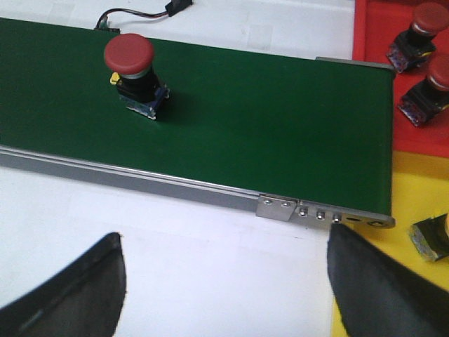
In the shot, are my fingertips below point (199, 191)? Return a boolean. true
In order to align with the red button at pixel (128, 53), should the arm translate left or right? left
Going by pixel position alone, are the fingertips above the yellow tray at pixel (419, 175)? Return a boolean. false
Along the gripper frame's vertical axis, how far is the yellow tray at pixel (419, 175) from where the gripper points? down: 70 millimetres
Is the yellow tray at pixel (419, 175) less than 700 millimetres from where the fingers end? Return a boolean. true
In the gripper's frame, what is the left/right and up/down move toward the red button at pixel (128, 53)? left: 75 millimetres / up: 55 millimetres
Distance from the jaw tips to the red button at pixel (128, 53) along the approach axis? 188 millimetres
